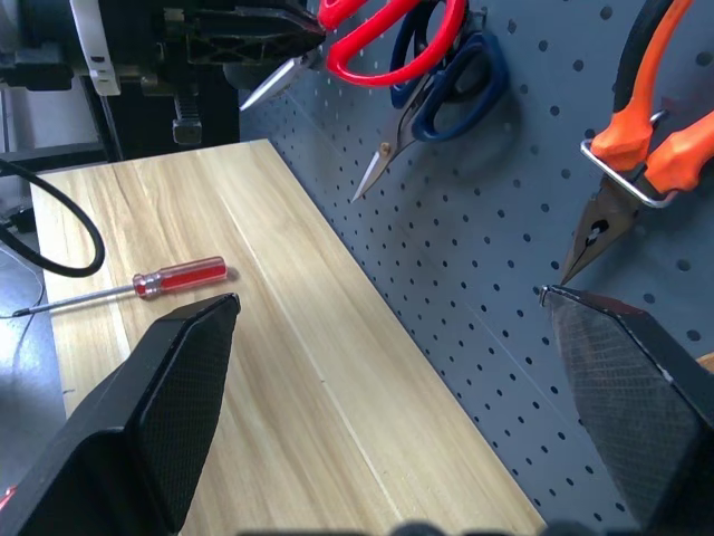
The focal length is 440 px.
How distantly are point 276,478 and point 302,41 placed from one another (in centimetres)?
29.0

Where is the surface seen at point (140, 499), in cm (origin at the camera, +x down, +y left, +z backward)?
(3.5, 3.2, -6.5)

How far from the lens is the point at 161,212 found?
49.9cm

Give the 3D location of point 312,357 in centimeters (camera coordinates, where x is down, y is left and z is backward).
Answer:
(8.0, 3.5, -39.6)

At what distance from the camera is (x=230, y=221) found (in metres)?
0.503

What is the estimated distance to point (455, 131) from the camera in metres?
0.279

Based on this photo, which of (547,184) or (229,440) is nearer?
(547,184)

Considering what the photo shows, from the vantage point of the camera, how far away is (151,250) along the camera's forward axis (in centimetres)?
45.6

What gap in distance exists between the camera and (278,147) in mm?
608

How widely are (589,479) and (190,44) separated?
345 mm

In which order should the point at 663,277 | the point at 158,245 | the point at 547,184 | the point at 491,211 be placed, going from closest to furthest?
the point at 663,277
the point at 547,184
the point at 491,211
the point at 158,245

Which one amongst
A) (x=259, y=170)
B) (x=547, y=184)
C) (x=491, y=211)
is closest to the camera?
(x=547, y=184)

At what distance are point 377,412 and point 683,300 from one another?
0.779ft

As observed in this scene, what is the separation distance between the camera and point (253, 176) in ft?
1.868

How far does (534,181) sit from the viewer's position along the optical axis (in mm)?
252

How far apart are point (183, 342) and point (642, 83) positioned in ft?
0.584

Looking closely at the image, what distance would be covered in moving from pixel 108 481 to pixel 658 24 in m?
0.195

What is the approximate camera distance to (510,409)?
0.330 meters

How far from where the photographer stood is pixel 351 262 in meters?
0.483

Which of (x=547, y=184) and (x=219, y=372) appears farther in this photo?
(x=547, y=184)

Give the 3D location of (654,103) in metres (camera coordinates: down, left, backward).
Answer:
(-0.072, -0.131, -0.188)

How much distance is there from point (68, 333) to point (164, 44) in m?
0.289

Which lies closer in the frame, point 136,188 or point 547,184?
point 547,184
